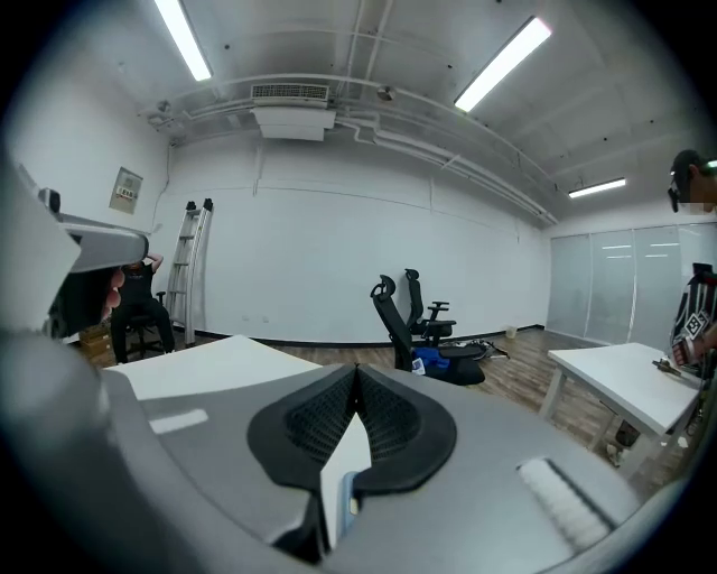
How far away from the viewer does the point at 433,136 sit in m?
4.143

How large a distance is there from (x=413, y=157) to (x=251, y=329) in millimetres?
7126

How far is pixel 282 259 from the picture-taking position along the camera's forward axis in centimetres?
424.4

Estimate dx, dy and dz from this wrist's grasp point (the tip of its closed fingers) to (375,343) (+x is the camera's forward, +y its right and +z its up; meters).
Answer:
(4.645, 0.639, -1.626)

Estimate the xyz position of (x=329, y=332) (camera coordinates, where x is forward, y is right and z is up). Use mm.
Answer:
(4550, -647, -1288)

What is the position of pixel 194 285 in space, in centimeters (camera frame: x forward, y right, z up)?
(385.1, -452.8, -0.9)

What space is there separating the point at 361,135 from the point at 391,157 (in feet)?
3.953

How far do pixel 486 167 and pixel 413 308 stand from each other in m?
5.767

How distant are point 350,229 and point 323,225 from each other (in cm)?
71.7

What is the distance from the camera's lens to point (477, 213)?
5.109 metres

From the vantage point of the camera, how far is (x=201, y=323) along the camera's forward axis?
394.8cm

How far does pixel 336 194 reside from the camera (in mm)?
4353

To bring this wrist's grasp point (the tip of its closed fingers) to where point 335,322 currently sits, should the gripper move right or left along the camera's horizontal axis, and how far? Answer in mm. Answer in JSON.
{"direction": "left", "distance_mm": 485}

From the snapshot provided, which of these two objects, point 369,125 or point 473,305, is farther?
point 473,305

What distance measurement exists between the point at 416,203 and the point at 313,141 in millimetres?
3593

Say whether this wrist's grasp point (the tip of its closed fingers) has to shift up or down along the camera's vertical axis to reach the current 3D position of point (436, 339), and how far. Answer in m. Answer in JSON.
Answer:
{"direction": "down", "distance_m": 0.992}

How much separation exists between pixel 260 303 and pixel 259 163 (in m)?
3.971

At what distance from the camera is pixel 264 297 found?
166.42 inches

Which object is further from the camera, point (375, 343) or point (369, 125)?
point (375, 343)

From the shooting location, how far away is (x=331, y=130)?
143.46 inches

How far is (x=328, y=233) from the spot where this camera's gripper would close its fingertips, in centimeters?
454.6

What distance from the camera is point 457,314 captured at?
5.175 meters

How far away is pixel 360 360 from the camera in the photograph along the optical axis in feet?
13.246

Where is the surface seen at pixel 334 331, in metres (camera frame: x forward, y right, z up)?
(4.564, -0.526, -1.259)
